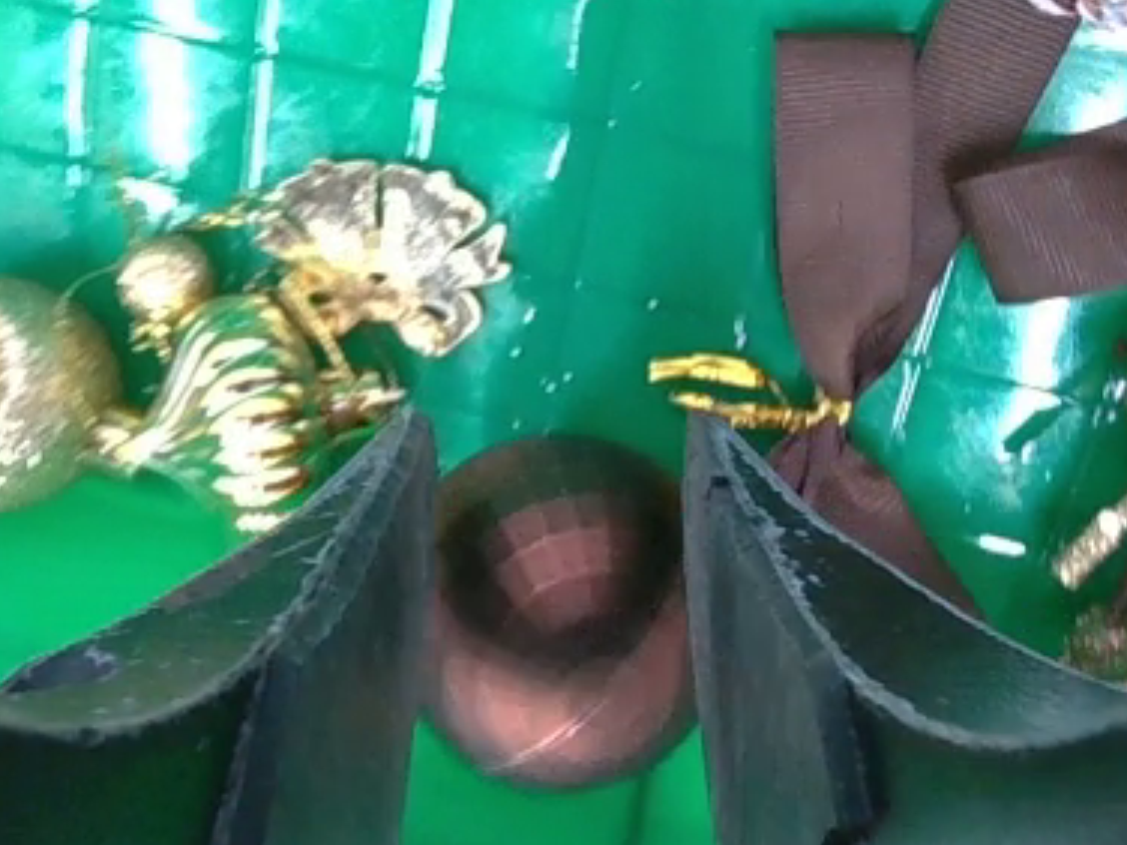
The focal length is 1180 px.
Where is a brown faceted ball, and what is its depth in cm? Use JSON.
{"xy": [562, 630], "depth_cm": 13.2}
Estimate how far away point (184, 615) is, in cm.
8.6
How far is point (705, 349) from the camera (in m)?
0.181
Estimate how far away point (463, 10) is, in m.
0.172
